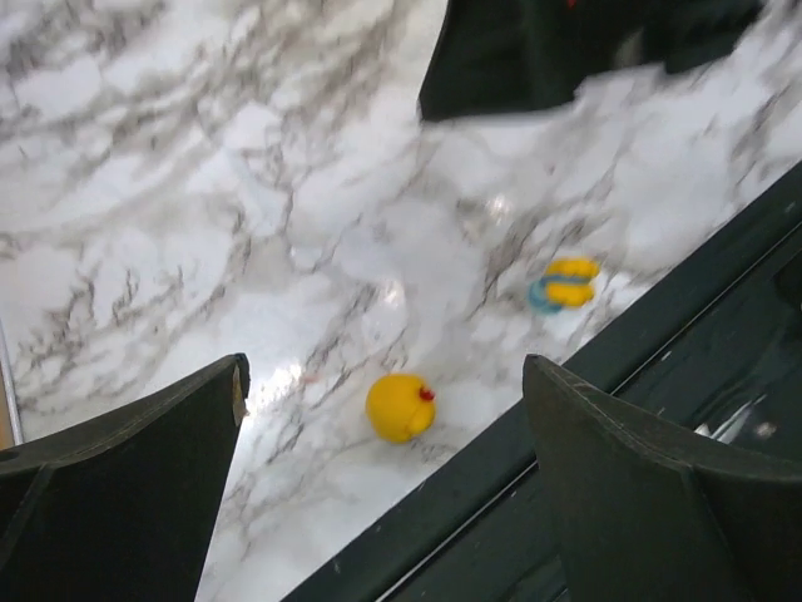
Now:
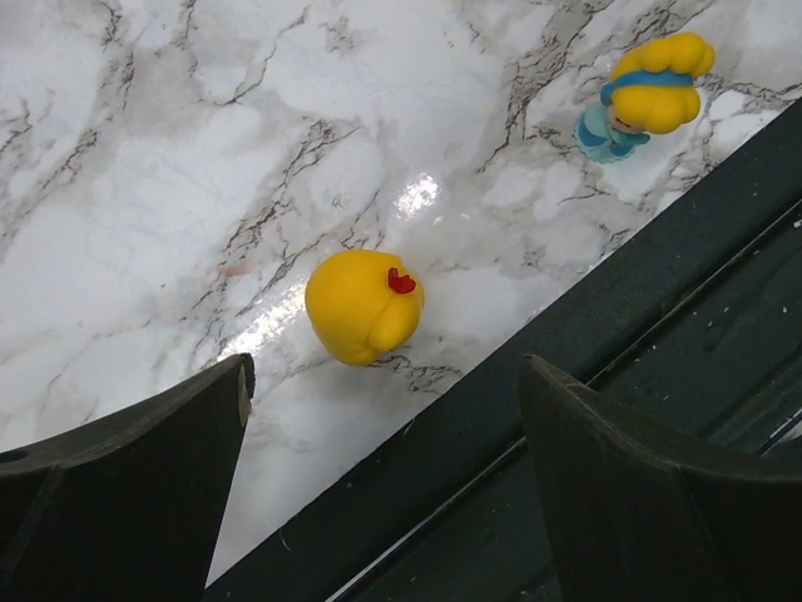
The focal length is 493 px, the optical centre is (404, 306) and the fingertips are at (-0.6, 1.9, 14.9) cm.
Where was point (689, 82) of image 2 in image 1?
[587, 281]
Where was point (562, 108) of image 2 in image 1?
[518, 281]
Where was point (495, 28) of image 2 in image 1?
[477, 230]
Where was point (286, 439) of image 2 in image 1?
[340, 493]
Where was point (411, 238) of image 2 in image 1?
[425, 361]
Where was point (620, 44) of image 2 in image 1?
[553, 243]
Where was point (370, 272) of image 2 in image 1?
[409, 388]
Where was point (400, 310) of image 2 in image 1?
[425, 410]
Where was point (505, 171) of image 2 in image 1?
[483, 319]
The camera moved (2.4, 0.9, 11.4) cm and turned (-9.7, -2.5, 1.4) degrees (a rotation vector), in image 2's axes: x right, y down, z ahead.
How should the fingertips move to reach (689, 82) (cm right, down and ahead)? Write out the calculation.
In image 1: (587, 281)
Lens distortion: small
With the camera's turn undone = (587, 281) rotated by (9.7, 2.5, -1.4) degrees = (615, 190)
Disparity in y = 190 - 82 = 108 px
Pixels from centre = 190 - 306 = -116 px
Depth = (focal length * move down - pixels from centre * move ahead) / disparity = (493 * 0.9 - (-116) * 11.4) / 108 = (443.7 - (-1322.4)) / 108 = 1766.1 / 108 = 16.4 cm
Right of the camera ~ 9.7 cm
Down from the camera ~ -7.5 cm
Offset = (right, down, depth) - fingertips = (9.7, -7.5, 16.4) - (-0.6, 1.9, 14.9) = (10.3, -9.4, 1.5) cm
If I closed now, would that point be between the fingertips? no
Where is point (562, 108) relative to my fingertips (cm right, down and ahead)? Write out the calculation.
In image 1: (518, 281)
Lens distortion: small
With the camera's turn undone = (518, 281) rotated by (9.7, 2.5, -1.4) degrees = (542, 192)
Disparity in y = 192 - 108 = 84 px
Pixels from centre = 192 - 306 = -114 px
Depth = (focal length * move down - pixels from centre * move ahead) / disparity = (493 * 0.9 - (-114) * 11.4) / 84 = (443.7 - (-1299.6)) / 84 = 1743.3 / 84 = 20.8 cm
Right of the camera = (x - centre x) * depth / focal length = (562 - 404) * 20.8 / 493 = 6.7 cm
Down from the camera = (y - centre y) * depth / focal length = (108 - 306) * 20.8 / 493 = -8.4 cm
Offset = (right, down, depth) - fingertips = (6.7, -8.4, 20.8) - (-0.6, 1.9, 14.9) = (7.3, -10.3, 5.9) cm
If I closed now, would that point be between the fingertips? no
